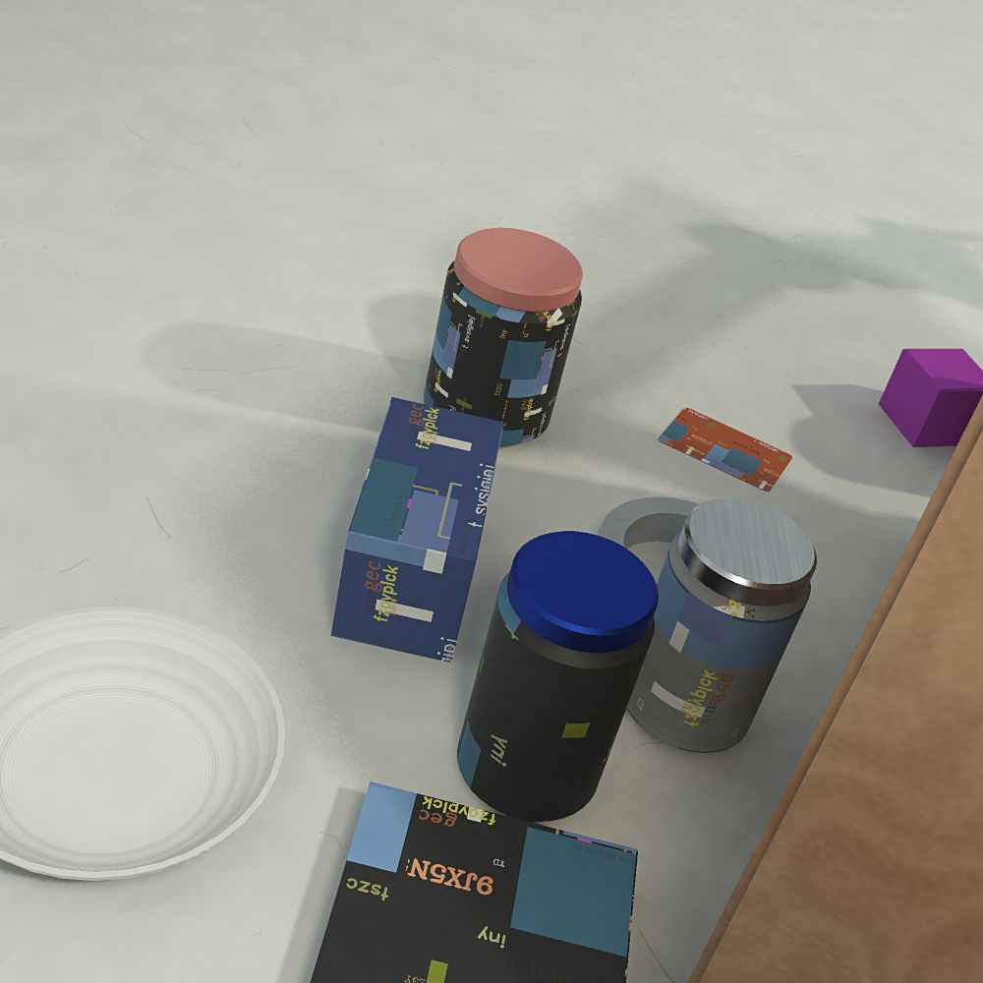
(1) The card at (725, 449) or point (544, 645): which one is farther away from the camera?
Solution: The card at (725, 449), it's more distant.
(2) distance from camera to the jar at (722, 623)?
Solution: Looks like 679 millimeters.
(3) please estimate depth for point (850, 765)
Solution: Its depth is about 394 millimeters.
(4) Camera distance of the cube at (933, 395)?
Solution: Its depth is about 994 millimeters.
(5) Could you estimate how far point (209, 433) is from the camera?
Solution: Roughly 877 millimeters.
